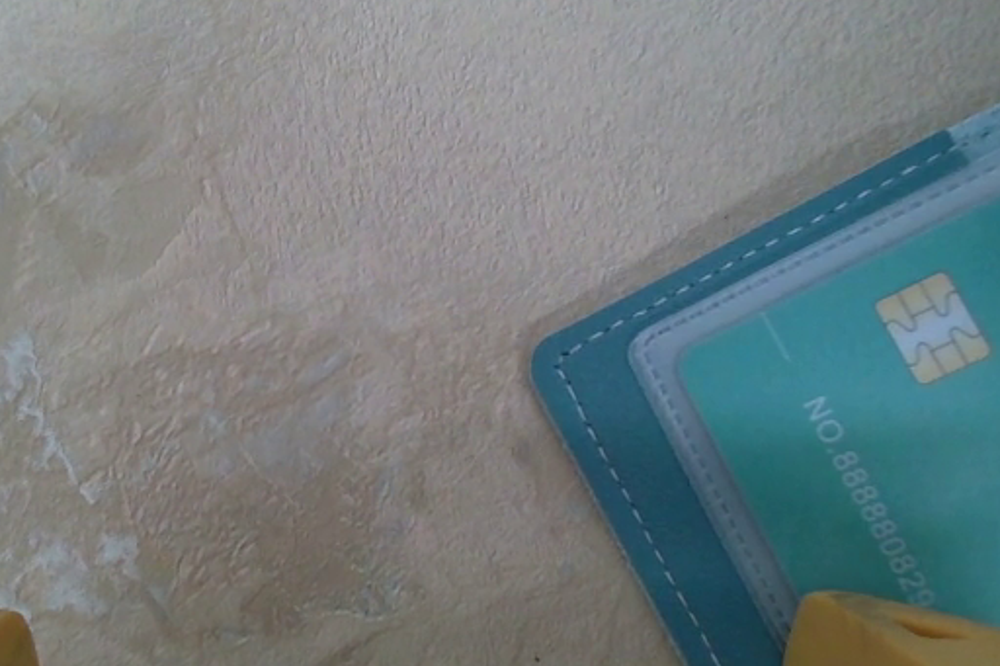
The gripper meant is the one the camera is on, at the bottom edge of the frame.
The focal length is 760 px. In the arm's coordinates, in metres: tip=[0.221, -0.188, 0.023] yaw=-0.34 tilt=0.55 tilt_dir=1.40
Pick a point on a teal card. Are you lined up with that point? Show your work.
Teal card: at (875, 442)
Going straight down, the gripper lands at: (412, 613)
Offset right in the image ≈ 0.057 m
Offset up in the image ≈ 0.024 m
Image right, in the arm's axes = (cos(yaw), sin(yaw)) = (cos(-0.34), sin(-0.34)) = (0.943, -0.333)
Image up, in the arm's axes = (-sin(yaw), cos(yaw)) = (0.333, 0.943)
Move = offset right × image right + offset up × image up = 0.057 × (0.943, -0.333) + 0.024 × (0.333, 0.943) = (0.062, 0.004) m
Target = tip + move = (0.221, -0.188) + (0.062, 0.004) = (0.283, -0.184) m
Distance to move = √(0.062² + 0.004²) = 0.062 m
Lined up (within 0.02 m)? 0.062 ≥ 0.02, so no
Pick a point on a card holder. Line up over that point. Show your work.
Card holder: at (641, 459)
Going straight down, the gripper lands at: (412, 613)
Offset right in the image ≈ 0.031 m
Offset up in the image ≈ 0.021 m
Image right, in the arm's axes = (cos(yaw), sin(yaw)) = (cos(-0.34), sin(-0.34)) = (0.943, -0.333)
Image up, in the arm's axes = (-sin(yaw), cos(yaw)) = (0.333, 0.943)
Move = offset right × image right + offset up × image up = 0.031 × (0.943, -0.333) + 0.021 × (0.333, 0.943) = (0.036, 0.009) m
Target = tip + move = (0.221, -0.188) + (0.036, 0.009) = (0.257, -0.179) m
Distance to move = √(0.036² + 0.009²) = 0.037 m
Lined up already (within 0.02 m)? 0.037 ≥ 0.02, so no
